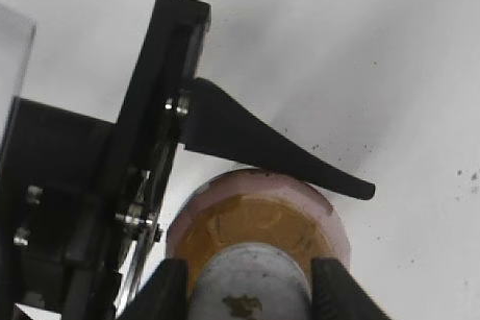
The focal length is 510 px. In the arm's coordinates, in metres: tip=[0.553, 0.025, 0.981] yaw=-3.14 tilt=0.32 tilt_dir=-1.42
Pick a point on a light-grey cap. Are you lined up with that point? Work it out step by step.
Light-grey cap: at (247, 316)
Where the gripper would land: (251, 299)
Gap right in the picture ≈ 0.000 m
Gap up in the picture ≈ -0.001 m
Picture right, in the arm's axes = (cos(yaw), sin(yaw)) = (cos(-3.14), sin(-3.14)) = (-1.000, -0.002)
Picture up, in the arm's axes = (-sin(yaw), cos(yaw)) = (0.002, -1.000)
Move = gap right × picture right + gap up × picture up = 0.000 × (-1.000, -0.002) + (-0.001) × (0.002, -1.000) = (0.000, 0.001) m
New position = tip + move = (0.553, 0.025) + (0.000, 0.001) = (0.553, 0.026) m
Distance to move = √(0.000² + 0.001²) = 0.001 m
Lined up (within 0.02 m)? 0.001 < 0.02, so yes
